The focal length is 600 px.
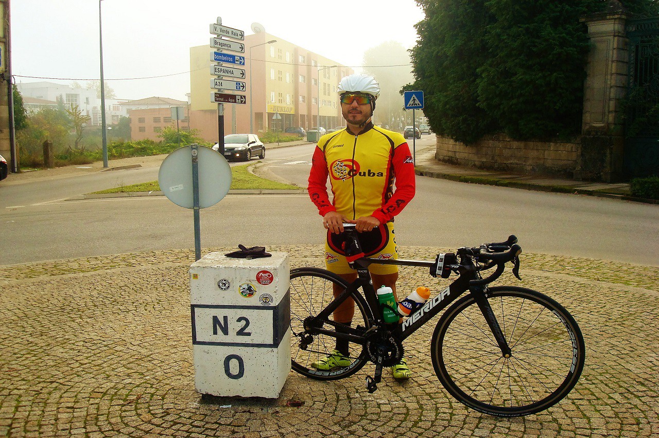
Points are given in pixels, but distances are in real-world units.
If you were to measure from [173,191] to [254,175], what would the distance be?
1669cm

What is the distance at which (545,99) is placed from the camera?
17.8m

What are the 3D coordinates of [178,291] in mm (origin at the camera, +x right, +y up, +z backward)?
(-1511, -723, -6039)

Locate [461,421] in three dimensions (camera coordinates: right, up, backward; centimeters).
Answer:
(72, -111, -330)

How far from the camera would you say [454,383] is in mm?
3467

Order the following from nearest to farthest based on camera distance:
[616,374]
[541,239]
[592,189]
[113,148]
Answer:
1. [616,374]
2. [541,239]
3. [592,189]
4. [113,148]

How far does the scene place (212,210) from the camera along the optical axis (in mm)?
12547

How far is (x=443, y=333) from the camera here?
3.40 metres

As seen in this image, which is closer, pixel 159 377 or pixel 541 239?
pixel 159 377

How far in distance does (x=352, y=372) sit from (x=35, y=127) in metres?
36.3

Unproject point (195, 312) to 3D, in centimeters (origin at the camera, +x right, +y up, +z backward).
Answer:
(-77, -53, -346)

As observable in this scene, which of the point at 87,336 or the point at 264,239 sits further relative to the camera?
the point at 264,239

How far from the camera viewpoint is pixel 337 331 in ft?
12.3

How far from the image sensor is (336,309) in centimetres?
376

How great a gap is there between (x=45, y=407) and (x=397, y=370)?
212cm

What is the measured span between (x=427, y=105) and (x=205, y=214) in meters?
15.2

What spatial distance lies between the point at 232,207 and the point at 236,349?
9.68 m

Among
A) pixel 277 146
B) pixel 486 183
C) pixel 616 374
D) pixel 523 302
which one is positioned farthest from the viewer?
pixel 277 146

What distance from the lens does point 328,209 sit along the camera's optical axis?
3.71 meters

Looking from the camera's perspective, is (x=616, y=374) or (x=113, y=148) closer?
(x=616, y=374)

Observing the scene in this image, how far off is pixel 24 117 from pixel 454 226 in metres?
23.3

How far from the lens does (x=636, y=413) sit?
337 cm

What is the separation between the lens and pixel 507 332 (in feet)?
11.3
